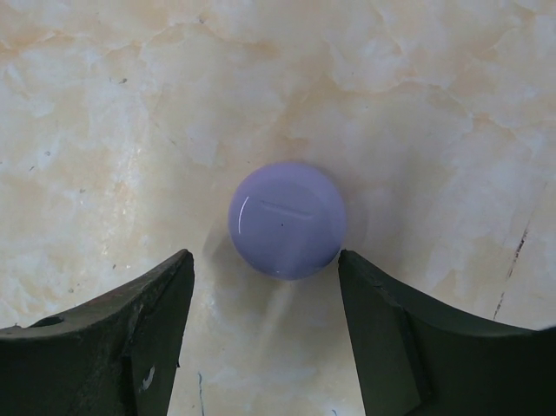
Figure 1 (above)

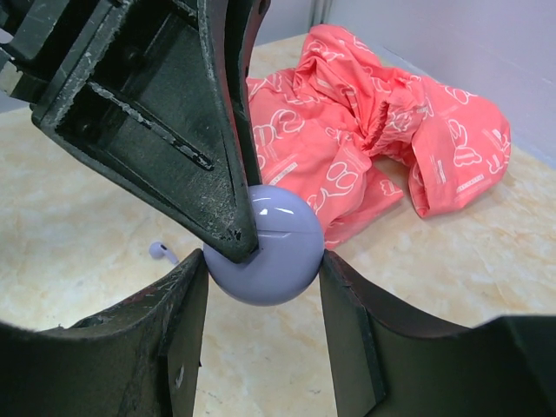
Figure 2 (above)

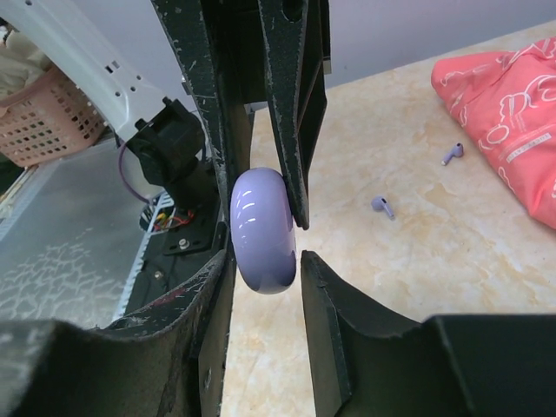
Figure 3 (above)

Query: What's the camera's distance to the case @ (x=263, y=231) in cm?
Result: About 11.3 cm
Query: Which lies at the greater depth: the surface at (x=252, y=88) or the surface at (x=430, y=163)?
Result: The surface at (x=430, y=163)
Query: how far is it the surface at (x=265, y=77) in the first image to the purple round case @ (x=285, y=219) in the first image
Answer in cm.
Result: About 6.4 cm
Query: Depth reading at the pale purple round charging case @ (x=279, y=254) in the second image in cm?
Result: About 13.0 cm
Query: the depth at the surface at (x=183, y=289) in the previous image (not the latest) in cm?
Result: About 10.4 cm
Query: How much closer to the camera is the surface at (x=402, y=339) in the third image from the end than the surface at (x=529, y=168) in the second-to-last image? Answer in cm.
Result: 40.9 cm
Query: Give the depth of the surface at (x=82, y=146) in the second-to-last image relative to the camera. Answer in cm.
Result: About 11.9 cm
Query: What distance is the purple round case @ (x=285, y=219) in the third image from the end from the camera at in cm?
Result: About 14.2 cm
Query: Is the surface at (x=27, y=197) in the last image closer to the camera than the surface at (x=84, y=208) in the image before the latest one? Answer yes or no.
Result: No
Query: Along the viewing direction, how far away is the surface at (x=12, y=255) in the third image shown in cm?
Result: About 58.2 cm
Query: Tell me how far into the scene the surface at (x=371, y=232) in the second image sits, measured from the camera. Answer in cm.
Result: About 39.2 cm
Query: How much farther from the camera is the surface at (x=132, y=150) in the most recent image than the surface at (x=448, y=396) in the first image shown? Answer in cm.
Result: 34.9 cm
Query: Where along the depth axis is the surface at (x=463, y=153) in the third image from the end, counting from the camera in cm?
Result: About 14.2 cm
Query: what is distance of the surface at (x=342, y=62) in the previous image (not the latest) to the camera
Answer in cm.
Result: About 40.7 cm
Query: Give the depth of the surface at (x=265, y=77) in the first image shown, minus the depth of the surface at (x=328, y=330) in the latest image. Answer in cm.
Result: 8.0 cm
